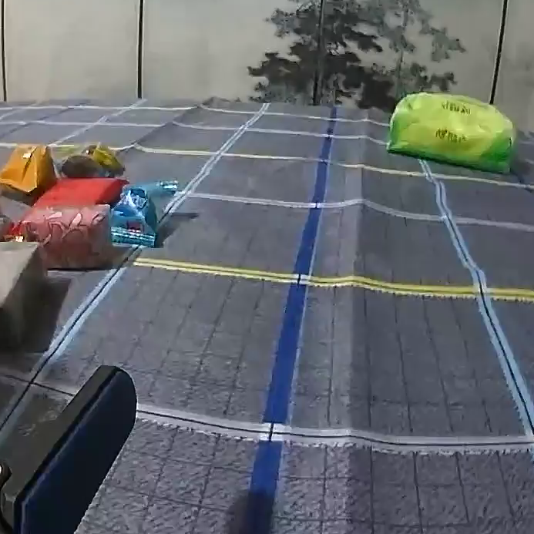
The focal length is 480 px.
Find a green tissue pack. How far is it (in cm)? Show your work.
Pixel: (463, 131)
Edge pixels: (391, 116), (515, 141)
Apparent span = √((515 - 391)² + (141 - 116)²) = 126 px
Real span ≈ 13.4 cm
Distance from the camera = focal length × real span / apparent span = 480 × 13.4 / 126 = 51.0 cm
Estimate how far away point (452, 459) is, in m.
0.155
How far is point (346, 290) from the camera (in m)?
0.253
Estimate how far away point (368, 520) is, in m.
0.131
